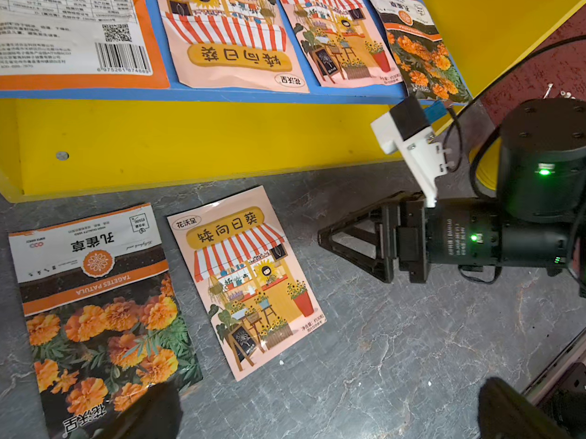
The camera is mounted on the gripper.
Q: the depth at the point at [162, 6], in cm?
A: Close to 26.6 cm.
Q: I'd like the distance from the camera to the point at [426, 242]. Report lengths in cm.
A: It's roughly 25.5 cm from the lens.
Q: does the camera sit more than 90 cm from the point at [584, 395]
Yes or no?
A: no
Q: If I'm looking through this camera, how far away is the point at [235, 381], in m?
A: 0.315 m from the camera.
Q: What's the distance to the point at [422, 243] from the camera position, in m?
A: That's 0.244 m.
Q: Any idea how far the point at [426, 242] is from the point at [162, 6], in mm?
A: It's about 282 mm.
